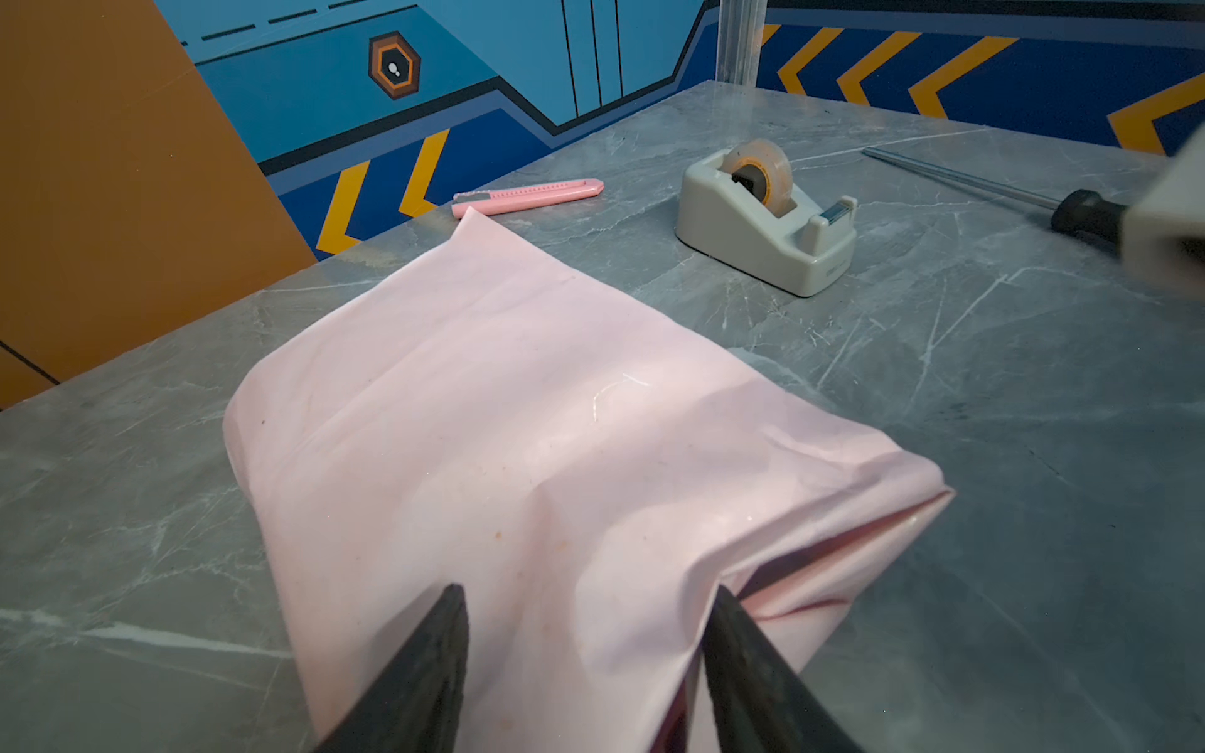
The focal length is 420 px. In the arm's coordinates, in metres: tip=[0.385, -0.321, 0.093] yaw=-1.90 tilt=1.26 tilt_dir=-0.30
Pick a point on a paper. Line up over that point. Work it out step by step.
Paper: at (521, 403)
Going straight down, the gripper lands at: (584, 613)
Offset right in the picture ~ -0.019 m
Offset up in the picture ~ 0.060 m
Picture right, in the arm's axes = (cos(yaw), sin(yaw)) = (cos(-1.90), sin(-1.90)) = (-0.323, -0.946)
Picture up, in the arm's axes = (-sin(yaw), cos(yaw)) = (0.946, -0.323)
Move = offset right * picture right + offset up * picture up = -0.019 * (-0.323, -0.946) + 0.060 * (0.946, -0.323) = (0.063, -0.001) m
New position = tip + move = (0.385, -0.321) + (0.063, -0.001) = (0.448, -0.322) m
Length of the move = sqrt(0.063**2 + (-0.001)**2) = 0.063 m
Lined up before moving (within 0.02 m)? 0.063 >= 0.02, so no
